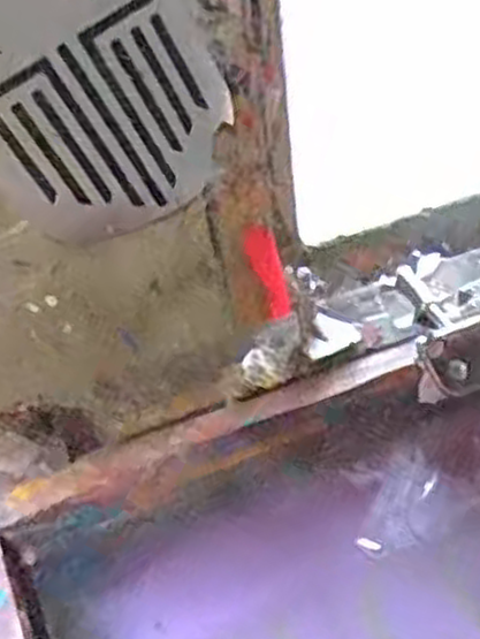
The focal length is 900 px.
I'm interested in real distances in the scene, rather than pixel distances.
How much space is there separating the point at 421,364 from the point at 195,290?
21.7cm

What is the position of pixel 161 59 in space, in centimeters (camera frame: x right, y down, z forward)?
(-4.9, -16.6, 59.0)

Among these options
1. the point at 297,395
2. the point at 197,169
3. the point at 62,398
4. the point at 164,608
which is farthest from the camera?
the point at 62,398

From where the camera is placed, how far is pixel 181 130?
62.5cm

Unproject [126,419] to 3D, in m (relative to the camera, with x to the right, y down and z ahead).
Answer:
(-0.078, 0.070, 0.628)

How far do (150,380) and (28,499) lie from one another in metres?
0.143

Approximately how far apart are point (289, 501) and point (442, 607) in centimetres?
11.2

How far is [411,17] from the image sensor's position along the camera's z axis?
3.211 ft

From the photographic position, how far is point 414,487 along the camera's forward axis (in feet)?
1.824

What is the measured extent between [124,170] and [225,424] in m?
0.189

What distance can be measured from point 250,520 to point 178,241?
0.762 ft

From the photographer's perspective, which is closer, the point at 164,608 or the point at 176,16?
the point at 164,608

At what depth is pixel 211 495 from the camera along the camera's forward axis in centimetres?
54.8

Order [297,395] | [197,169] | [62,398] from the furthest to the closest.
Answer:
[62,398], [197,169], [297,395]

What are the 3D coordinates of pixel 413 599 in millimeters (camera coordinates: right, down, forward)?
(99, 160, 503)

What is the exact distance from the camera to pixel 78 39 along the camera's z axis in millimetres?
564

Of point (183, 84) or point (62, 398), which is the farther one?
point (62, 398)

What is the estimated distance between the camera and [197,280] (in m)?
0.713

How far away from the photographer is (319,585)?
51.7 cm

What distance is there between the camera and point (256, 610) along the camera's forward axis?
51.1cm

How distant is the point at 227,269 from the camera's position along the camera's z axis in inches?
28.34

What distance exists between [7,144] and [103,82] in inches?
2.80

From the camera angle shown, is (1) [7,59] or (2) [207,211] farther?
(2) [207,211]
